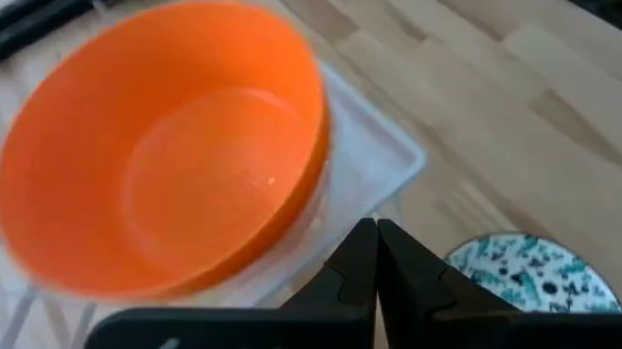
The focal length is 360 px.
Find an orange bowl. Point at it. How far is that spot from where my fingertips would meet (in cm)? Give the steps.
Where the fingertips would meet: pixel (382, 238), depth ≈ 11.0 cm
Orange bowl: pixel (159, 184), depth ≈ 16.2 cm
Forward = object depth - fingertip depth = 16.2 - 11.0 = 5.2 cm
Right of the fingertips ≈ -9.6 cm
Down from the fingertips ≈ -1.5 cm
Distance = √(forward² + right² + down²) = √(5.2² + (-9.6)² + (-1.5)²) = 11.0 cm
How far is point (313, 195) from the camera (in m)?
0.124
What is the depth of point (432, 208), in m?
0.313
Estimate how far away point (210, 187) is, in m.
0.158
